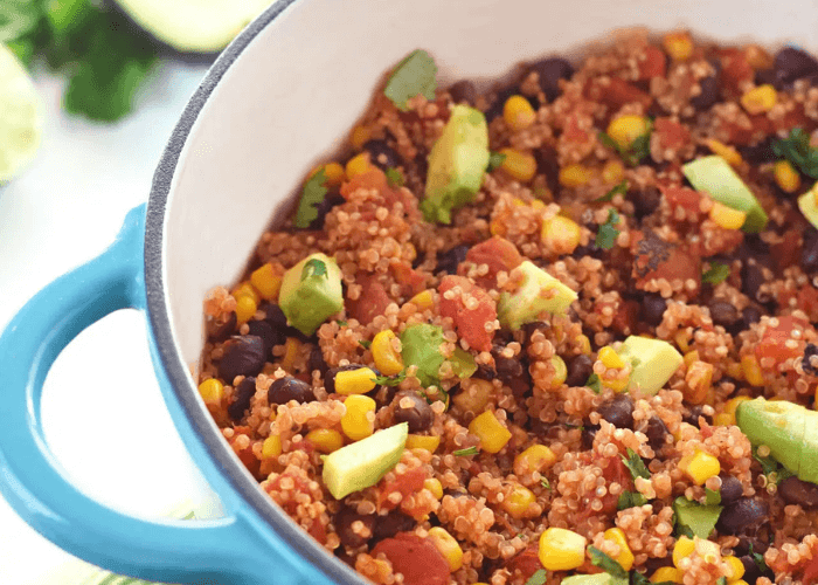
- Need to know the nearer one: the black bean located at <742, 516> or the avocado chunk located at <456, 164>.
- The black bean
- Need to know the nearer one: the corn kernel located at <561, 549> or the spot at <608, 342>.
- The corn kernel located at <561, 549>
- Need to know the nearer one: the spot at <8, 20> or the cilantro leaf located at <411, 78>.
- The cilantro leaf located at <411, 78>
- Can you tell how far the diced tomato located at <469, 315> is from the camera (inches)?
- 11.6 in
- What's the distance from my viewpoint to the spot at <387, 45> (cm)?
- 33.0 cm
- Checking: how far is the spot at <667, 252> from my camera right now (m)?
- 0.324 m
